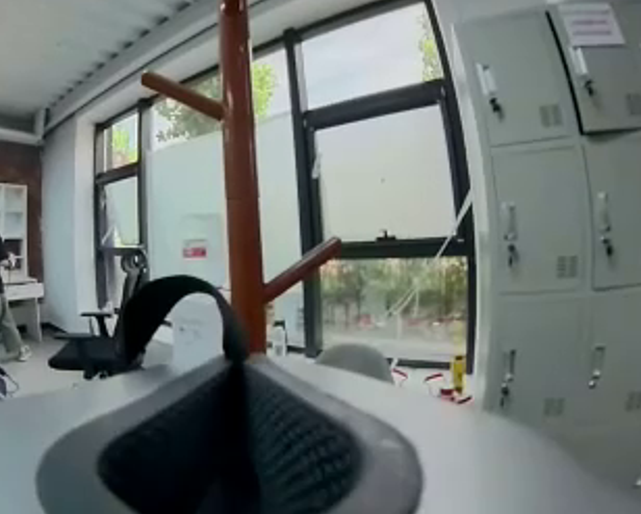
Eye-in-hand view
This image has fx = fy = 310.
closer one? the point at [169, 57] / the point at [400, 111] the point at [400, 111]
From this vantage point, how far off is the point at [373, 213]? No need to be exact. about 1.8 m
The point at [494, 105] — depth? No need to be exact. about 0.9 m
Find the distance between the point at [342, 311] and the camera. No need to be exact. about 2.0 m
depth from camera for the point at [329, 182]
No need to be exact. about 1.9 m
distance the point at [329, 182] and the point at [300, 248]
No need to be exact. about 0.4 m
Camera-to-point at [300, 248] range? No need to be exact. about 2.0 m
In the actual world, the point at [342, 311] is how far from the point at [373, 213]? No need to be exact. about 0.6 m
